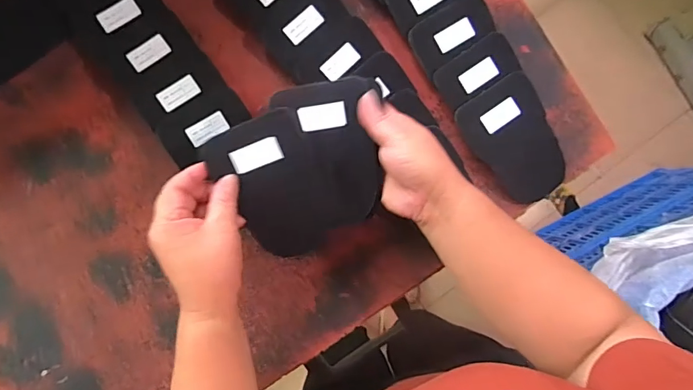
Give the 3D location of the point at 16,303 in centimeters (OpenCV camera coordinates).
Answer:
(-34.5, 11.4, 46.0)

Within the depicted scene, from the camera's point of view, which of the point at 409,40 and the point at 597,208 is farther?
the point at 597,208

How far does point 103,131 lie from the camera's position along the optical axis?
1.525 ft

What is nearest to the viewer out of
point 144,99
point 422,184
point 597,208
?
point 422,184

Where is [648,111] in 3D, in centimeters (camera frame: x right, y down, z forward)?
(96.4, -26.8, 140.0)

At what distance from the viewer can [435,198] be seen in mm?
370

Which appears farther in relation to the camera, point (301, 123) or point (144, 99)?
point (144, 99)

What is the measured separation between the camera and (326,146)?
1.315 ft

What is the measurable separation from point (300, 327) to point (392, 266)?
0.396 ft

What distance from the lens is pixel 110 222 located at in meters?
0.465

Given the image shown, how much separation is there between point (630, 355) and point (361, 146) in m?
0.260

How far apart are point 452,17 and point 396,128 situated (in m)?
0.177

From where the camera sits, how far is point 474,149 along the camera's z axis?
0.481 m

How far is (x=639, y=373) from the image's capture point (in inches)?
11.65

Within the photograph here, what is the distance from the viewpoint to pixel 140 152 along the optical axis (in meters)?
0.464

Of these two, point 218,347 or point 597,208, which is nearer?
point 218,347

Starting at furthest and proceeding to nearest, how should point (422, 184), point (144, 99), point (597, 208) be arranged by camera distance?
point (597, 208), point (144, 99), point (422, 184)

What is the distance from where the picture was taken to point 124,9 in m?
0.451

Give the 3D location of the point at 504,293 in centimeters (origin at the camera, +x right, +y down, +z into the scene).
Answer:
(13.5, 8.4, 37.4)

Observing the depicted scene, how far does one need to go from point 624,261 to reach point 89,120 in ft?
2.795

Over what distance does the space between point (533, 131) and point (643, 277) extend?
463 millimetres

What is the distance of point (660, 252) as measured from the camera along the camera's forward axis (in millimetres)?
799

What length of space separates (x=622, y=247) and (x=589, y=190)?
65.1cm
